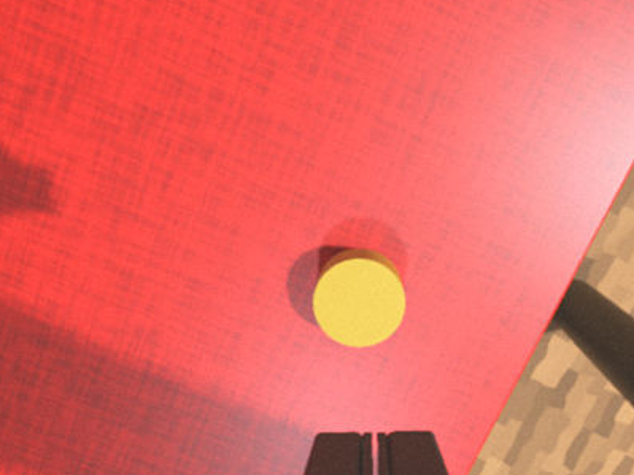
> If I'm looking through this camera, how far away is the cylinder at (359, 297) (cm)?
33.9cm
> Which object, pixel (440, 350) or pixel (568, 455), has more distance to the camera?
pixel (568, 455)
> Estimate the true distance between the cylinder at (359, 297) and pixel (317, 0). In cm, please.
16.0cm
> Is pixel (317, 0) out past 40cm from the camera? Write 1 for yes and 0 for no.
0
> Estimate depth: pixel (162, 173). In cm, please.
36.1cm
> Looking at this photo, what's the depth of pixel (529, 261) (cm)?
35.6cm
